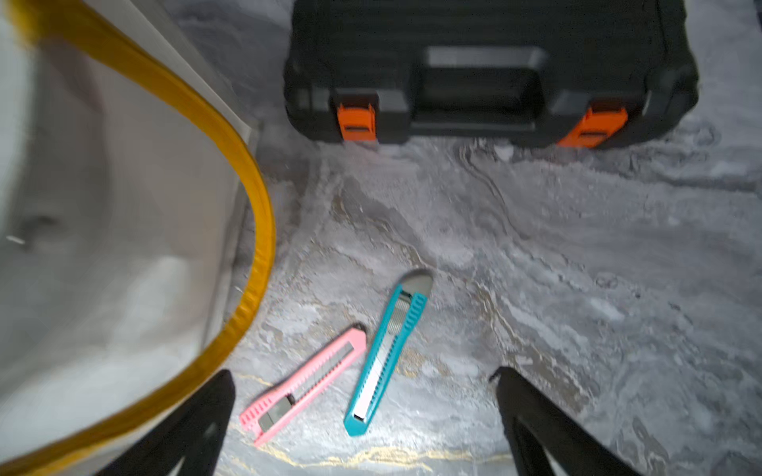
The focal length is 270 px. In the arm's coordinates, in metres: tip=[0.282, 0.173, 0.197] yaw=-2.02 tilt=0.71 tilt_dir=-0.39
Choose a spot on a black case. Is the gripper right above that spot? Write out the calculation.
Black case: at (477, 68)
Spot straight below the gripper: (381, 333)
Offset right in the picture ≈ 0.094 m
Offset up in the picture ≈ 0.229 m
Picture right, in the arm's axes = (cos(yaw), sin(yaw)) = (cos(-2.02), sin(-2.02)) = (-0.434, -0.901)
Picture up, in the arm's axes = (-sin(yaw), cos(yaw)) = (0.901, -0.434)
Move = offset right * picture right + offset up * picture up = 0.094 * (-0.434, -0.901) + 0.229 * (0.901, -0.434) = (0.166, -0.184) m
Target = tip + move = (0.282, 0.173) + (0.166, -0.184) = (0.448, -0.011) m
Distance to move = sqrt(0.166^2 + (-0.184)^2) = 0.248 m
Lined up (within 0.02 m)? 0.248 >= 0.02, so no
